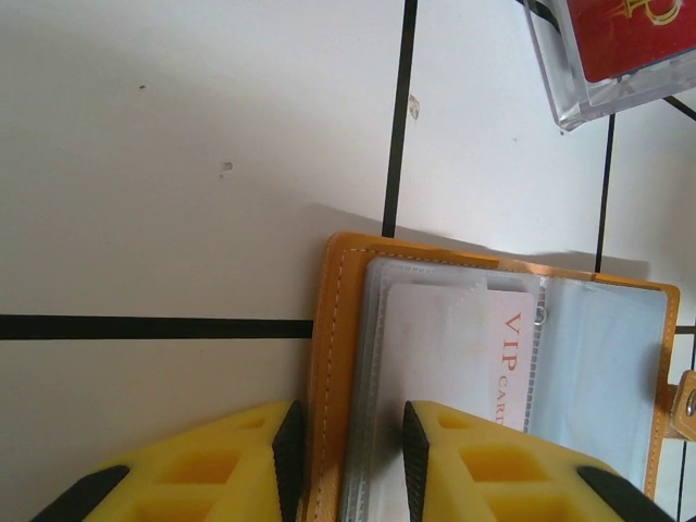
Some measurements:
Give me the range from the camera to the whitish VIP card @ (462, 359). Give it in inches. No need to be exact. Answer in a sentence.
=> Seen from the camera, the whitish VIP card @ (462, 359) lies at a depth of 4 in.
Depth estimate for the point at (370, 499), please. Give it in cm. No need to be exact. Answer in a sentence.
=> The distance between the lens and the point at (370, 499) is 10 cm.
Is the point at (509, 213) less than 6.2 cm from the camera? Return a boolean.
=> False
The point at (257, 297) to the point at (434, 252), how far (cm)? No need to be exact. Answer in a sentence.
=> The point at (434, 252) lies at a distance from the point at (257, 297) of about 5 cm.
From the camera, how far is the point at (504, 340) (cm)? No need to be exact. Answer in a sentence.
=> In camera coordinates, the point at (504, 340) has a depth of 12 cm.
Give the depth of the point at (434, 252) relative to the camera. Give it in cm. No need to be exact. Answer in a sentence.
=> The point at (434, 252) has a depth from the camera of 11 cm.
